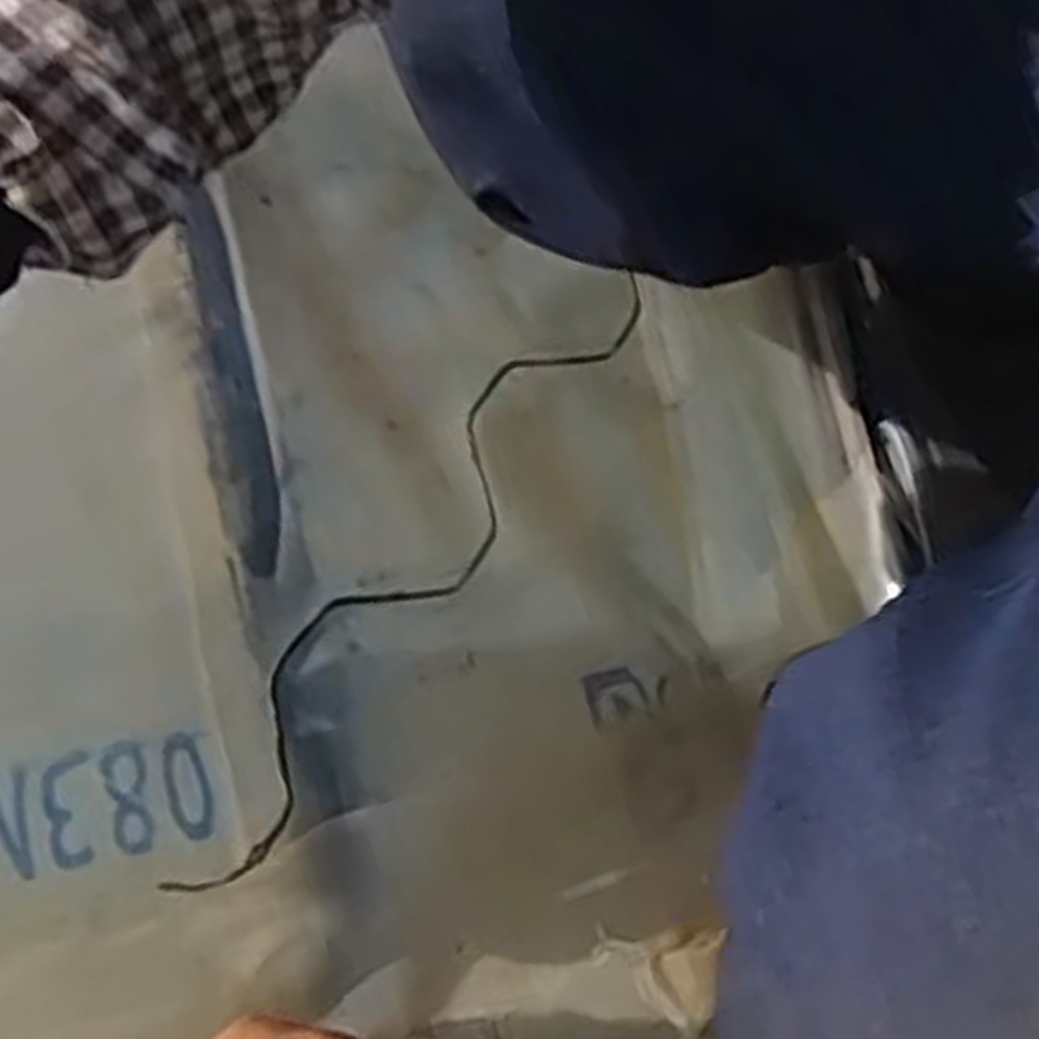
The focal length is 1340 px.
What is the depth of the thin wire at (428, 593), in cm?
44.3
